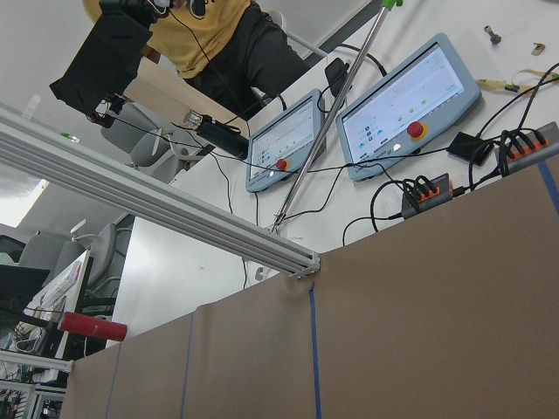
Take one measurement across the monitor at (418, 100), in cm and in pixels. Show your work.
Physical size ~ 29.1 cm
Endpoints: (346, 160), (463, 64)
Size in pixels = sqrt((463 - 346)**2 + (160 - 64)**2) = 151 px
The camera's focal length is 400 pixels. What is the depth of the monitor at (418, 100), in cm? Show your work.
Depth = focal length * physical size / size in pixels = 400 * 29.1 / 151 = 77.1 cm
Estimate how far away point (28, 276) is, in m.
2.041
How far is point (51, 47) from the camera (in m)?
2.535
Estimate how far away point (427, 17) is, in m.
0.922
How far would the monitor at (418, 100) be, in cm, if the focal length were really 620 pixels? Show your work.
Depth = focal length * physical size / size in pixels = 620 * 29.1 / 151 = 119.5 cm
